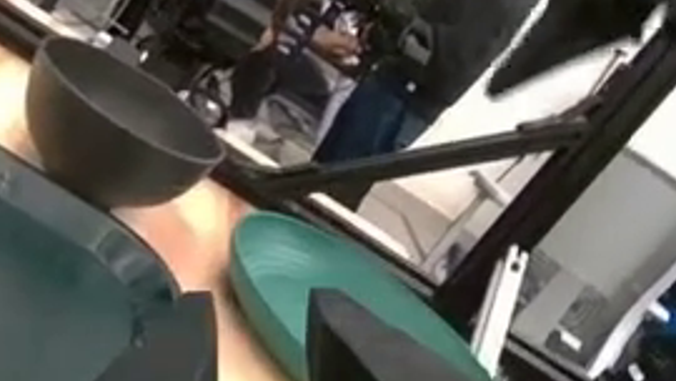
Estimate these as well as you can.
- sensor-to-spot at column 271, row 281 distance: 654mm
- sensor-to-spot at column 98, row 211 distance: 492mm
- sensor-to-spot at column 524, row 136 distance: 833mm
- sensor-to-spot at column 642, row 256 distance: 2995mm
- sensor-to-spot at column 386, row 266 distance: 872mm
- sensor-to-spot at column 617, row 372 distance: 967mm
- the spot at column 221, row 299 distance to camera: 573mm
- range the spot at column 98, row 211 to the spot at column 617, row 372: 684mm
